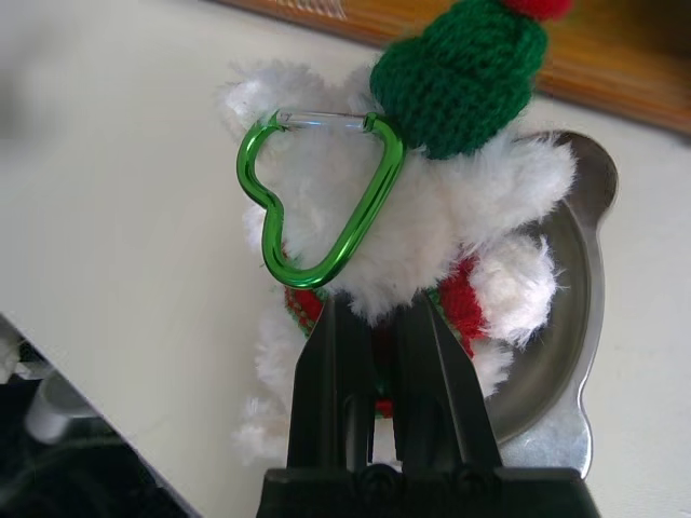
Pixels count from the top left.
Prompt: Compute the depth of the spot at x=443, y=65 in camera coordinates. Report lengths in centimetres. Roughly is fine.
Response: 8 centimeters

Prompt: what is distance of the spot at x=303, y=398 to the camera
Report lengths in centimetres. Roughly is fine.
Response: 7 centimeters

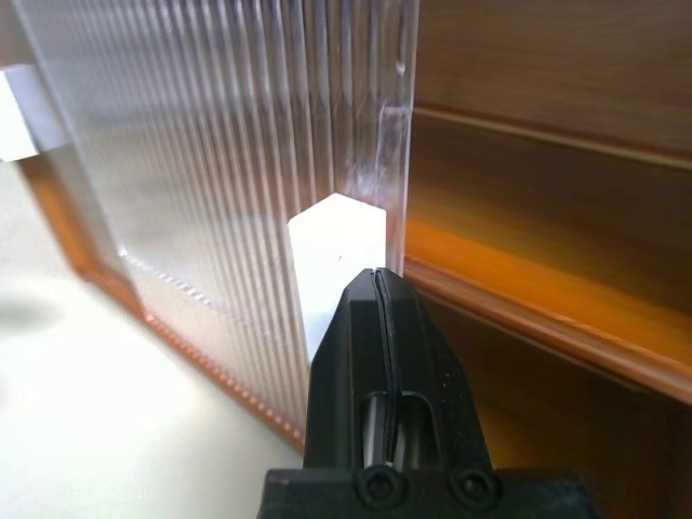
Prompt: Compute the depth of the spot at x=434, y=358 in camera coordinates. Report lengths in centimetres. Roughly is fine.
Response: 8 centimeters

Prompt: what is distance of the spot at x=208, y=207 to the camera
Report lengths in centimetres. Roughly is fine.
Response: 22 centimeters

